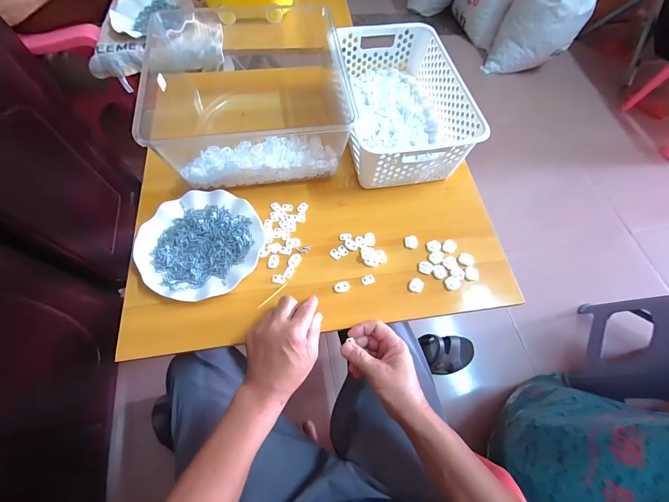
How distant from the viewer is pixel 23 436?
530 millimetres

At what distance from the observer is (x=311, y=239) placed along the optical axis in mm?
491

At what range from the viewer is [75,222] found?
691mm

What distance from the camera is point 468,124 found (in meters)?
0.50

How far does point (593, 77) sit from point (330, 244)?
6.894ft

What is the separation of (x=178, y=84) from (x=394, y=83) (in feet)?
1.41

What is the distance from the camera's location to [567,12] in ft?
3.98

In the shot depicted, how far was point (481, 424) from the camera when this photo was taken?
84.1 centimetres

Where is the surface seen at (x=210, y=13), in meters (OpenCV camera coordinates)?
(-0.301, -0.577, 0.725)

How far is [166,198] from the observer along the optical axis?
1.730ft

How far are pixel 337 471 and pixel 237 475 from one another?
0.596 ft

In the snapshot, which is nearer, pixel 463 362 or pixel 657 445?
pixel 657 445

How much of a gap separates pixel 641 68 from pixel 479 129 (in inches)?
62.67

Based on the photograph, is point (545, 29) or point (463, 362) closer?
point (463, 362)

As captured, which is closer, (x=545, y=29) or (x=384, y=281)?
(x=384, y=281)

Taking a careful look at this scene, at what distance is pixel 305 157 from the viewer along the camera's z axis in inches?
20.60

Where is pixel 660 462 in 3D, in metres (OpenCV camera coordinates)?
(0.367, 0.238, 0.336)

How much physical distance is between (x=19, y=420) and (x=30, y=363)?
95mm

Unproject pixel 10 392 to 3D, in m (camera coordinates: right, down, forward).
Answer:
(-0.567, 0.246, 0.521)

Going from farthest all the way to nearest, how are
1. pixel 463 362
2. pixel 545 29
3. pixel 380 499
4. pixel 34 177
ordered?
pixel 545 29 > pixel 463 362 > pixel 34 177 > pixel 380 499

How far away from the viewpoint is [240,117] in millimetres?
602

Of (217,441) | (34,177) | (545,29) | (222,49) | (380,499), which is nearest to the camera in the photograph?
(217,441)

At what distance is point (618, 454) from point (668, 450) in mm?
87
